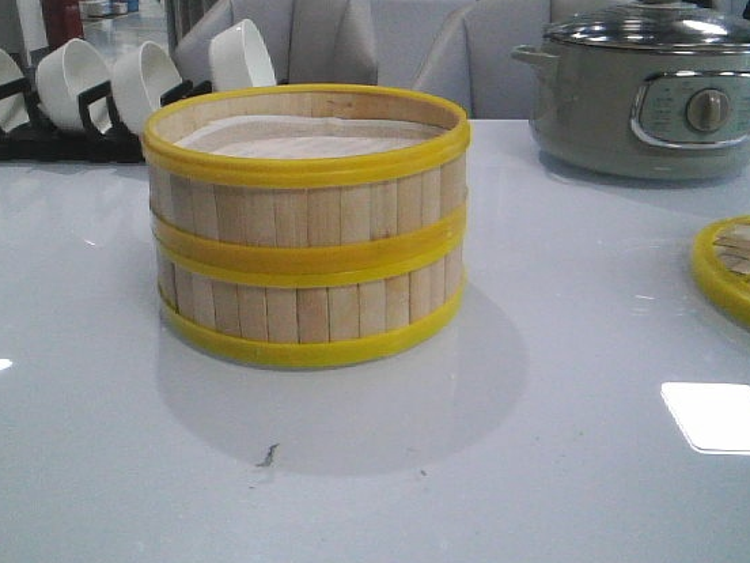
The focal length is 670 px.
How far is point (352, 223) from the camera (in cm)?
37.4
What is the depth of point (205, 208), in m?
0.378
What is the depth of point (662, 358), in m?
0.414
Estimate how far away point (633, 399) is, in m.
0.378
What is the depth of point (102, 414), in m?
0.369
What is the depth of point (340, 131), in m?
0.554
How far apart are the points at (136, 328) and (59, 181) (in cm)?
35.9
